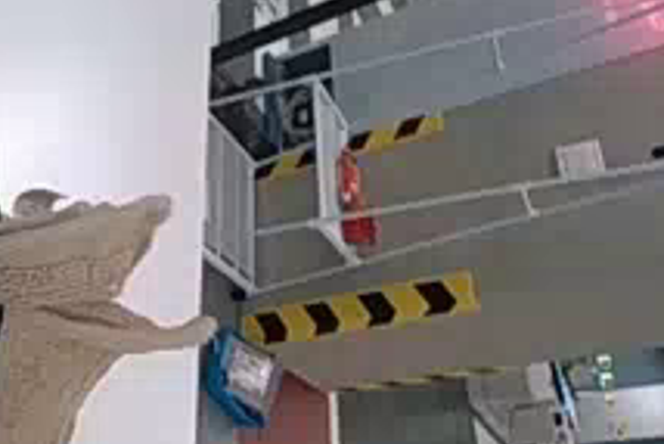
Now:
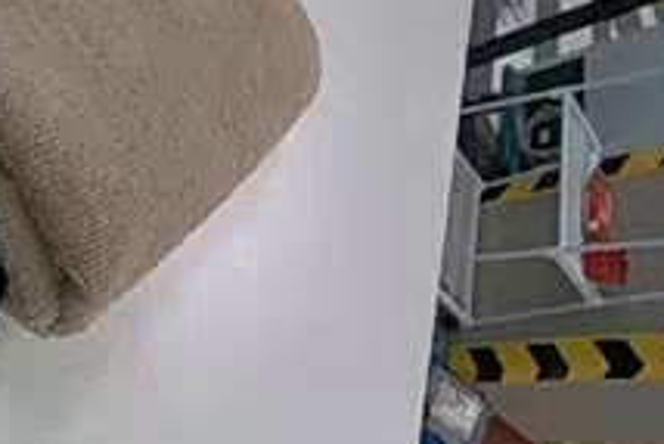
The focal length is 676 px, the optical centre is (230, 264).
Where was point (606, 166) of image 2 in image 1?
[353, 142]
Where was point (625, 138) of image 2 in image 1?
[366, 117]
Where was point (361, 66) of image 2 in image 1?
[122, 119]
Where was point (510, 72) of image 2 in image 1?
[269, 60]
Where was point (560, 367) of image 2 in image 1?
[332, 322]
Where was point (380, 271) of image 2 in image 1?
[153, 284]
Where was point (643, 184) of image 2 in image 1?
[383, 157]
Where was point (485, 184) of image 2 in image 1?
[256, 163]
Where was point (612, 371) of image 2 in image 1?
[373, 319]
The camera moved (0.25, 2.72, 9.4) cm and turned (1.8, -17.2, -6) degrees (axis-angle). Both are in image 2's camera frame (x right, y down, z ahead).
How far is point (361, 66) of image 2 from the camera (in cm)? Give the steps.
In image 1: (122, 119)
Lens distortion: small
Without the rotation = (122, 119) rotated by (-1.8, 17.2, 6) degrees = (341, 141)
Shift in y = 141 − 66 = 75 px
Pixels from centre = 141 − 264 = -123 px
Depth = (focal length × move down − pixels from centre × move ahead) ÷ shift = (676 × 2.72 − (-123) × 9.4) ÷ 75 = (1838.72 − (-1156.2)) ÷ 75 = 2994.92 ÷ 75 = 39.9 cm
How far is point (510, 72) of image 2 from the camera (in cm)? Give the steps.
In image 1: (269, 60)
Lens distortion: small
Without the rotation = (269, 60) rotated by (-1.8, 17.2, 6) degrees = (503, 86)
Shift in y = 86 − 72 = 14 px
Pixels from centre = 86 − 264 = -178 px
Depth = (focal length × move down − pixels from centre × move ahead) ÷ shift = (676 × 2.72 − (-178) × 9.4) ÷ 14 = (1838.72 − (-1673.2)) ÷ 14 = 3511.92 ÷ 14 = 250.9 cm
